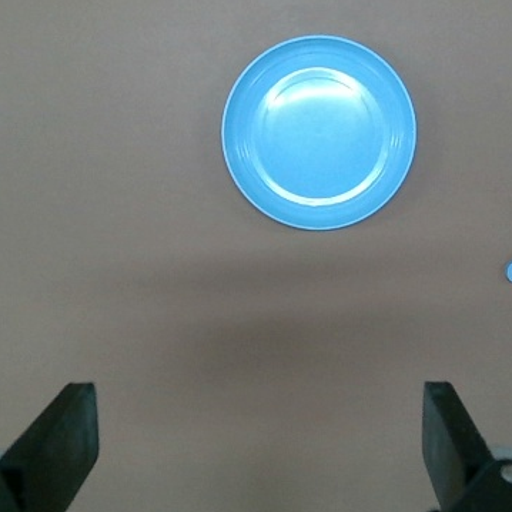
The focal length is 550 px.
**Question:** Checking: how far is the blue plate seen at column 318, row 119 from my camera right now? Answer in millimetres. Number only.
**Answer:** 582

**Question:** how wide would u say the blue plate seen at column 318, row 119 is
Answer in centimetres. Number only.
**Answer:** 19.7

